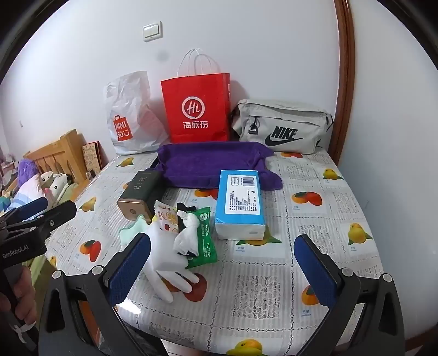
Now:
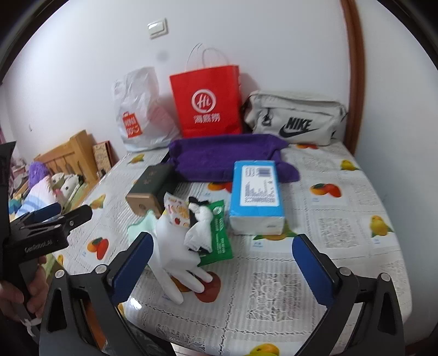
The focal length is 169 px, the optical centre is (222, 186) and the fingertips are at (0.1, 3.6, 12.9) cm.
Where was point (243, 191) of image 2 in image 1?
[227, 199]
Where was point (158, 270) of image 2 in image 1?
[149, 272]
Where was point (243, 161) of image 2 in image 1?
[228, 170]
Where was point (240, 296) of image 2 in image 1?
[225, 296]
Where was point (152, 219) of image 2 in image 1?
[143, 224]
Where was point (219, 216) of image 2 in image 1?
[205, 222]
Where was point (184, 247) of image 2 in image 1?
[173, 251]
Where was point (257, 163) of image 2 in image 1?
[242, 173]
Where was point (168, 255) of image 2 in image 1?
[158, 258]
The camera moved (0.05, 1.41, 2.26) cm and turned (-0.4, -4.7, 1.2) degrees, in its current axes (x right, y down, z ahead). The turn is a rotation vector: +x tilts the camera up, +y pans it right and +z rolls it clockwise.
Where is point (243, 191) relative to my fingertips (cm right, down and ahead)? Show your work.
Same point in image 1: (227, 199)
Lens distortion: small
Corrected for the turn = (227, 199) rotated by (0.4, 4.7, -1.2) degrees = (241, 198)
Shift in y = 198 - 191 = 7 px, too small to triangulate
Depth ~ 29.5 cm
Right of the camera = (x - centre x) * depth / focal length = (243 - 222) * 29.5 / 169 = 3.7 cm
Down from the camera = (y - centre y) * depth / focal length = (191 - 186) * 29.5 / 169 = 0.9 cm
Offset = (right, down, depth) - fingertips = (3.7, 0.9, 29.5) - (0.1, 3.6, 12.9) = (3.6, -2.7, 16.6) cm
If I closed now, would that point be between the fingertips? no
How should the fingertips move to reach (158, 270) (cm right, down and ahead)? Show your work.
Same point in image 1: (149, 272)
Lens distortion: too large to triangulate
Depth ~ 22.0 cm
Right of the camera ~ -9.8 cm
Down from the camera ~ 12.8 cm
Offset = (right, down, depth) - fingertips = (-9.8, 12.8, 22.0) - (0.1, 3.6, 12.9) = (-9.9, 9.2, 9.1) cm
If I closed now, would that point be between the fingertips? no
